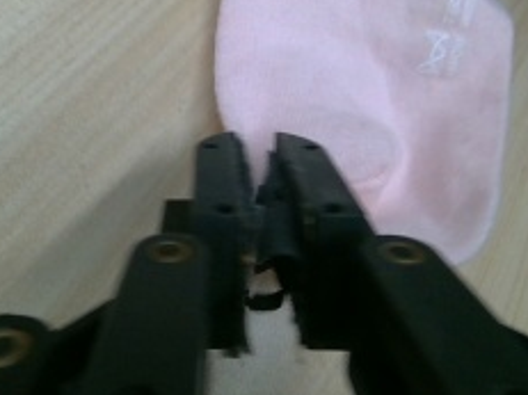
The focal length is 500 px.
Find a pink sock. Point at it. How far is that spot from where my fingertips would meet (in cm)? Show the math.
Where the fingertips would meet: pixel (255, 183), depth ≈ 11.4 cm
Pink sock: pixel (366, 58), depth ≈ 11.9 cm
Ahead = object depth − fingertip depth = 11.9 − 11.4 = 0.5 cm
Right of the fingertips ≈ 2.7 cm
Down from the fingertips ≈ -3.0 cm
Distance = √(ahead² + right² + down²) = √(0.5² + 2.7² + (-3.0)²) = 4.1 cm
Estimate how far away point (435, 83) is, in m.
0.12
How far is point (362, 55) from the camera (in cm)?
11.8
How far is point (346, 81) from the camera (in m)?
0.11
